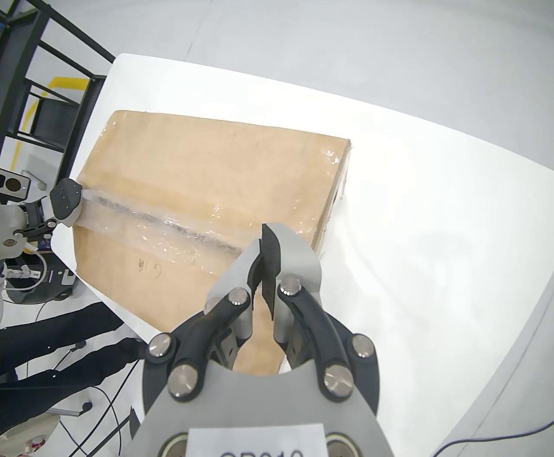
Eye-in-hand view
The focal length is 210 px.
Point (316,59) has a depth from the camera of 87.4cm.
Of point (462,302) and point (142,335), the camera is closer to point (462,302).
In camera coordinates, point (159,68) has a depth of 45.9cm.
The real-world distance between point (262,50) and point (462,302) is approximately 119.8cm.
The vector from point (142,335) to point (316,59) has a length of 116.2cm.
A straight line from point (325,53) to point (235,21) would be 52.6cm long.
